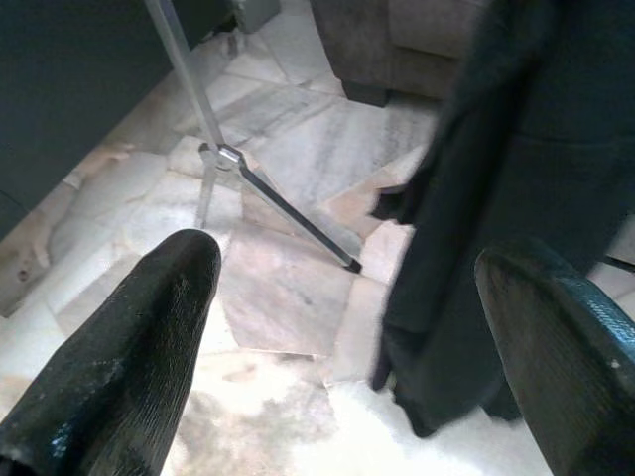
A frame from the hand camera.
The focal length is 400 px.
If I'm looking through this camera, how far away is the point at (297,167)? 97.9 centimetres.
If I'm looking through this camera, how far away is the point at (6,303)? 89.4 centimetres.
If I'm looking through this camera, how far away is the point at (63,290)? 89.5 centimetres.
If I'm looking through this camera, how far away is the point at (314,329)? 77.3 centimetres.
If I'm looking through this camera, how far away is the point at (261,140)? 104.3 centimetres.
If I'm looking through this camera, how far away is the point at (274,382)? 72.8 centimetres.
